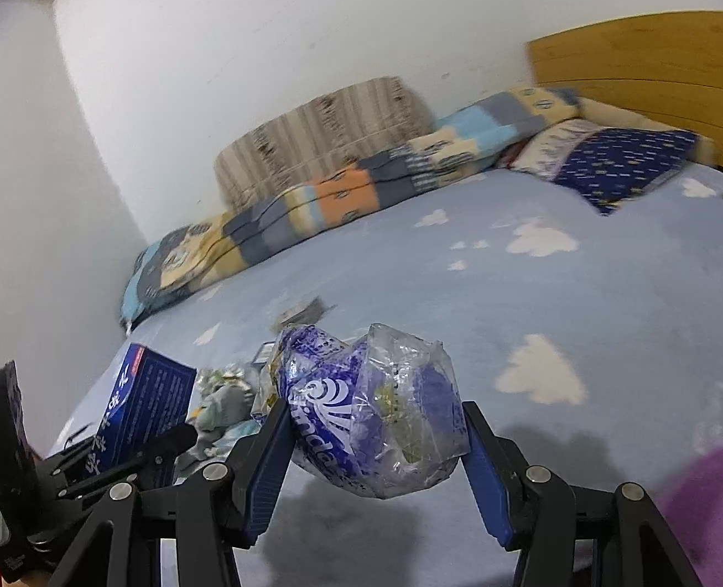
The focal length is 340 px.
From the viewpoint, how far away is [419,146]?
36.73 inches

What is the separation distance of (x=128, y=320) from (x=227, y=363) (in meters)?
0.843

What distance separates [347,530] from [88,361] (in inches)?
44.24

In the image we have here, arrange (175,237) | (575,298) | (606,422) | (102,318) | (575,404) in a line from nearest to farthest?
(606,422), (575,404), (575,298), (102,318), (175,237)

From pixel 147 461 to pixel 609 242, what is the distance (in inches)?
23.47

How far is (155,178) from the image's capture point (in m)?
1.268

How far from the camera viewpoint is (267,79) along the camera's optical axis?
43.75 inches

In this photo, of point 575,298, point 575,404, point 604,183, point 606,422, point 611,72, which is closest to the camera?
point 606,422

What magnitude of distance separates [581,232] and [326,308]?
0.464 meters

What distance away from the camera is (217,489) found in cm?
6.8

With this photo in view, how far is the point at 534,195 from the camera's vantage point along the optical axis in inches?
26.71

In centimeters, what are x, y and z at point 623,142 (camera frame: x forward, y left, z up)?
(52.7, -56.7, 34.6)

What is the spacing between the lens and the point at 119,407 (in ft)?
0.461

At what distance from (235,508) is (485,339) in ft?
1.167

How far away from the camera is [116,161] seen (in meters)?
1.207

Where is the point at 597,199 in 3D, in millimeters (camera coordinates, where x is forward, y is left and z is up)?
(534, -460, 195)

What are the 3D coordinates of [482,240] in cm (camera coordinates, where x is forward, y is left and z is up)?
(58.4, -21.8, 9.8)

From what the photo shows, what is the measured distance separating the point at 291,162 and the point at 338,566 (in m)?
1.182

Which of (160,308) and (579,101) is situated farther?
(160,308)

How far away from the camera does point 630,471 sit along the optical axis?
180 millimetres

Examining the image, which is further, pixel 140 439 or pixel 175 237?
pixel 175 237

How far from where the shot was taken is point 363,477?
0.310ft

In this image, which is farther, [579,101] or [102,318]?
[102,318]
